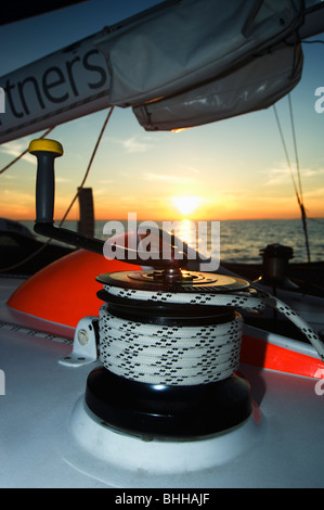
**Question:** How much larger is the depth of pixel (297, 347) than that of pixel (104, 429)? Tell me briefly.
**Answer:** by 0.194 m

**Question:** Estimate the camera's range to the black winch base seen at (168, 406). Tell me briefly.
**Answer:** I'd estimate 0.501 m.

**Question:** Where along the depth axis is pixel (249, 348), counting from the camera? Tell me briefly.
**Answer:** Approximately 0.719 m.

